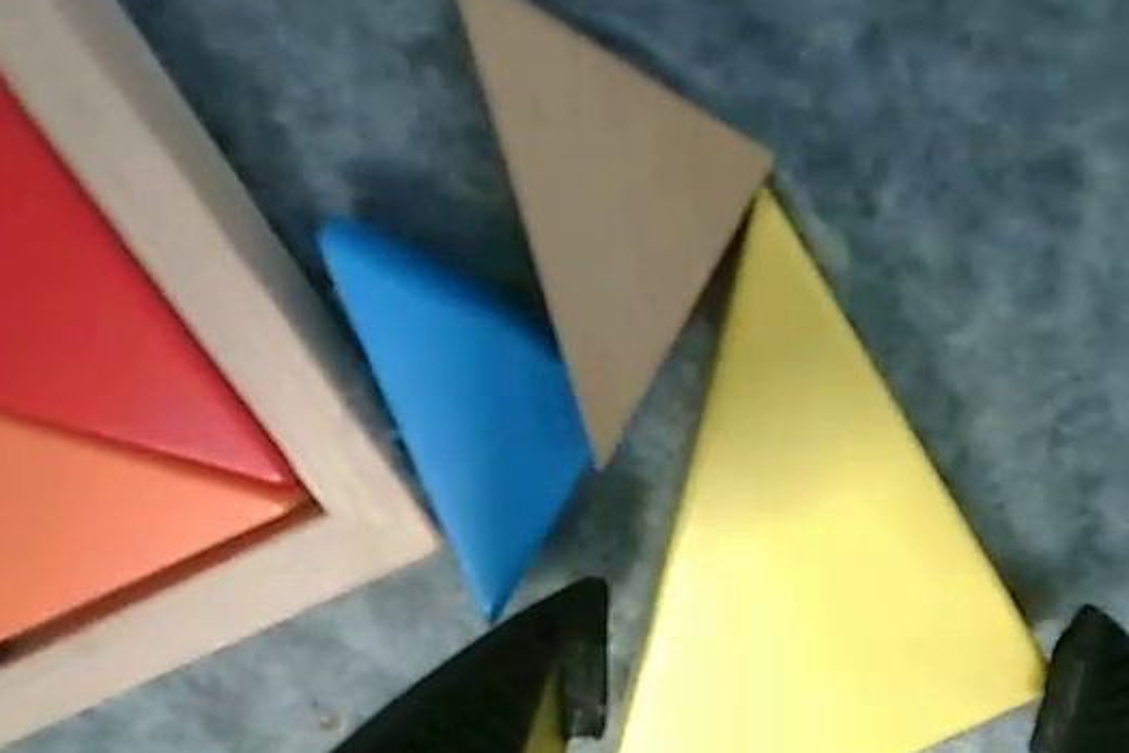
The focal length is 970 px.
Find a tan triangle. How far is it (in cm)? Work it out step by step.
Position in the image: (635, 183)
Opposite edges: (522, 211), (750, 142)
Apparent size = sqrt((750 - 522)^2 + (211 - 142)^2) = 238 px
True size ≈ 2.3 cm
Distance from the camera = focal length * true size / apparent size = 970 * 2.3 / 238 = 9.4 cm
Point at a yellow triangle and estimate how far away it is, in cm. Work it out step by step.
Position in the image: (835, 624)
Opposite edges: (671, 543), (1028, 633)
Apparent size = sqrt((1028 - 671)^2 + (633 - 543)^2) = 368 px
True size ≈ 4.5 cm
Distance from the camera = focal length * true size / apparent size = 970 * 4.5 / 368 = 11.9 cm
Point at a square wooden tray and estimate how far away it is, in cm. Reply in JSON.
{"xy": [37, 9], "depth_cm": 8.7}
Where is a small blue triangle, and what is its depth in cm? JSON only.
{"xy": [472, 377], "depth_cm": 10.1}
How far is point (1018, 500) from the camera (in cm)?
11.7
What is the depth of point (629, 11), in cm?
9.5
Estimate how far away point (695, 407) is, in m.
0.11
